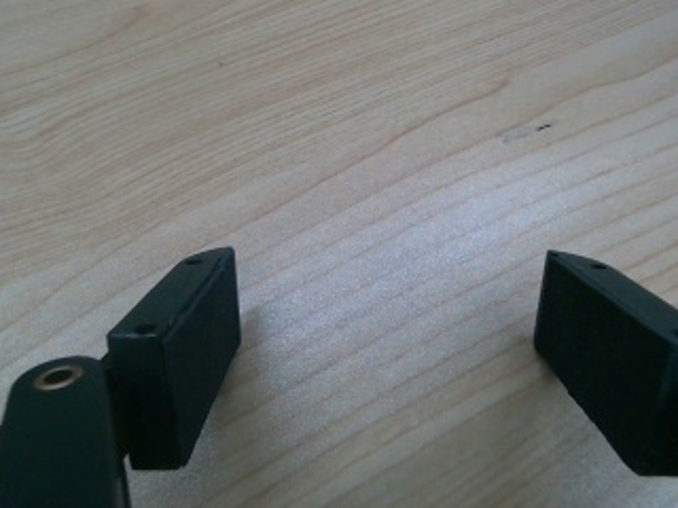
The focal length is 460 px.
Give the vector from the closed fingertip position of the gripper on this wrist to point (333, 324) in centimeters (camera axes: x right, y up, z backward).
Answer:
(-1.2, -0.9, 0.4)

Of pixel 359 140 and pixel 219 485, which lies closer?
pixel 219 485

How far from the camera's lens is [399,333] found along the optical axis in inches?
4.26

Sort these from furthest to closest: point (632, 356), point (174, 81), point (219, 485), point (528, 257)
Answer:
point (174, 81)
point (528, 257)
point (219, 485)
point (632, 356)

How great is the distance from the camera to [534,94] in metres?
0.15

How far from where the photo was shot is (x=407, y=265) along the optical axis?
0.384 ft

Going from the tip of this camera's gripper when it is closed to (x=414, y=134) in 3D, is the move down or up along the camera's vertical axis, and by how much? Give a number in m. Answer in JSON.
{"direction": "up", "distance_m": 0.044}

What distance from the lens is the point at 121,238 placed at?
121 mm

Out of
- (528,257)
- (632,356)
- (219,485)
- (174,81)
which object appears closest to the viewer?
(632,356)

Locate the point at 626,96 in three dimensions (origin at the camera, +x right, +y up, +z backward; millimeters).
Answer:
(92, 51, -146)

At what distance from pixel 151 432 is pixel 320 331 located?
1.90 inches

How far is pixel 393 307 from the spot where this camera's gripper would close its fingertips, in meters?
0.006

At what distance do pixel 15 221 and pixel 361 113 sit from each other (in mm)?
102

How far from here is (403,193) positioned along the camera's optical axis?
5.02 inches

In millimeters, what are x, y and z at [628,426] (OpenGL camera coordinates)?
(43, -26, -68)

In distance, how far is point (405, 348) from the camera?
106 mm

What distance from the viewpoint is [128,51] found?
15.7cm

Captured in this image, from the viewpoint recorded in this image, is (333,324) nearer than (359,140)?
Yes

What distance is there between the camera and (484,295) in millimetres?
113

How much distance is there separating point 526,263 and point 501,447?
46mm

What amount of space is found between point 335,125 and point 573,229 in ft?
0.24

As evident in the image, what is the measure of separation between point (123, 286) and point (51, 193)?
0.128ft

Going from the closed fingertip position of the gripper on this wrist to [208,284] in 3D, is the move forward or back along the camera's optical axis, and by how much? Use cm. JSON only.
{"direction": "back", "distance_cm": 3.4}

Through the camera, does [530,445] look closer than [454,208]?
Yes

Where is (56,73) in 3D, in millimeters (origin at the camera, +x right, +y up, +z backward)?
(-93, 60, -152)

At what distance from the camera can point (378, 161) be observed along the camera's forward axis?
0.437 feet

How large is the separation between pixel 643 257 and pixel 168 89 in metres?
0.15
